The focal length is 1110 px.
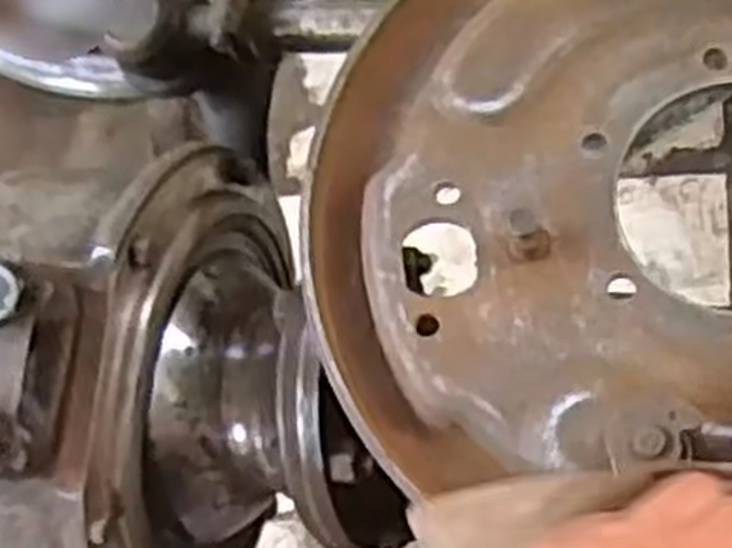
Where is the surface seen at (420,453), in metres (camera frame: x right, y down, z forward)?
(0.018, 0.060, 0.380)

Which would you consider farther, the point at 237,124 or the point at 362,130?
the point at 237,124

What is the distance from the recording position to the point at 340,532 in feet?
1.389

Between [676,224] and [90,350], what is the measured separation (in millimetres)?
488

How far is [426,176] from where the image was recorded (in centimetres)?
41.2

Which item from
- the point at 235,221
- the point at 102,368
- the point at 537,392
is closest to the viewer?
the point at 537,392

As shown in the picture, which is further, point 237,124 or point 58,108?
point 58,108

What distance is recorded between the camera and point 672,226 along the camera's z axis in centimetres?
78.5

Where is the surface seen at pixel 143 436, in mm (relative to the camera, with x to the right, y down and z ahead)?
(-75, 60, 433)

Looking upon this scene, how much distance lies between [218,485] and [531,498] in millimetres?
156

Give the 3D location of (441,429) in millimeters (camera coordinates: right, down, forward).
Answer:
(25, 52, 381)

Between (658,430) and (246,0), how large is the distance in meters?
0.275

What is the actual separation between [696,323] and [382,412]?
11.0 cm

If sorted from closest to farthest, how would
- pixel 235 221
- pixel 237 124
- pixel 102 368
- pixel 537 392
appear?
pixel 537 392 → pixel 102 368 → pixel 235 221 → pixel 237 124

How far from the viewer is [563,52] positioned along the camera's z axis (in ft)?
1.370

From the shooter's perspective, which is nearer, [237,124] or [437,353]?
[437,353]

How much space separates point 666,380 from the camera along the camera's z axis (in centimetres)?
35.7

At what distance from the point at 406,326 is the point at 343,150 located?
3.03 inches

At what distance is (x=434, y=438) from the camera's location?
1.258 ft

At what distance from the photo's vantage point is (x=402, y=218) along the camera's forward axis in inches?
15.98

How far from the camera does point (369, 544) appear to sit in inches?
16.90

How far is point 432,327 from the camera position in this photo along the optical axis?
0.388 meters

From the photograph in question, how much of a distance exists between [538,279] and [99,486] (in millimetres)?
163
